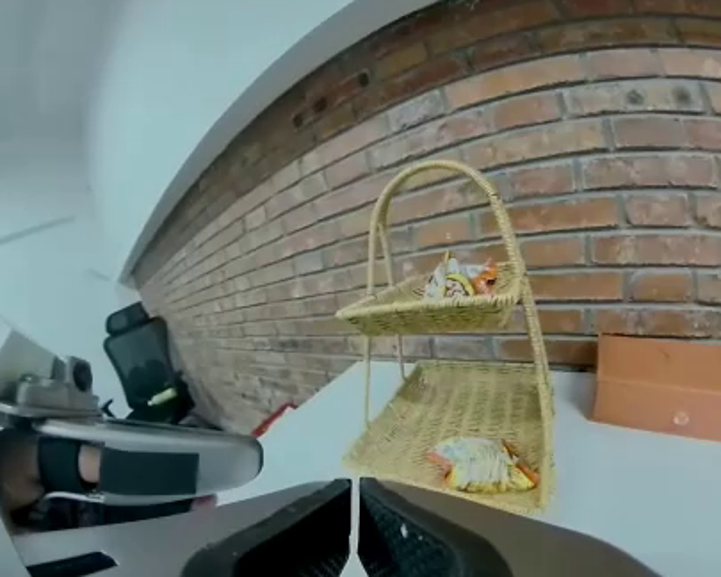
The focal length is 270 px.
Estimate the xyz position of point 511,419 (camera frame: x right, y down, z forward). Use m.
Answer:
(0.207, 0.167, 0.306)

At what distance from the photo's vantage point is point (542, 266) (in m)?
0.414

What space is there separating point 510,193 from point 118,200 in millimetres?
1892

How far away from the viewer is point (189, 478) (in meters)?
0.087

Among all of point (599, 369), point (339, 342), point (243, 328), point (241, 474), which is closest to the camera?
point (241, 474)

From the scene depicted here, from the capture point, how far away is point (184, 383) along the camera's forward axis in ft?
5.212

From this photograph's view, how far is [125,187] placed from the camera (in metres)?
1.133

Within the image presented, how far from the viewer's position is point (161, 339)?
5.302 ft

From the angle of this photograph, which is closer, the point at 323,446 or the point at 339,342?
the point at 323,446

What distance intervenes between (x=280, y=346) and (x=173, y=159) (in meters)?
0.718

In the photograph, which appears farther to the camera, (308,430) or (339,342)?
(339,342)

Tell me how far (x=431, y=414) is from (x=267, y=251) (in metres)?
0.660

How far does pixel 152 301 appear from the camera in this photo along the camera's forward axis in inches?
70.97

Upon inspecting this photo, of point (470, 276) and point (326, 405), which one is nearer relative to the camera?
point (470, 276)

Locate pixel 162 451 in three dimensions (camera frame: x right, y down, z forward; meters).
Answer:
(-0.085, 0.065, 0.084)

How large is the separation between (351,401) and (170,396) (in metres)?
1.729

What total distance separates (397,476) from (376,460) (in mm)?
68

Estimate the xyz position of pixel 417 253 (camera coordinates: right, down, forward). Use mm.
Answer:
(113, -71, 541)

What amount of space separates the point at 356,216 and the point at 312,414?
16.84 inches

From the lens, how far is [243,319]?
99.9 centimetres

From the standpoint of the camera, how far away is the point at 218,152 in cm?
76.0

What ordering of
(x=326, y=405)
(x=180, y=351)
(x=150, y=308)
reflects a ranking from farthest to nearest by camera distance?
(x=150, y=308)
(x=180, y=351)
(x=326, y=405)

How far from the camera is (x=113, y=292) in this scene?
192.1cm
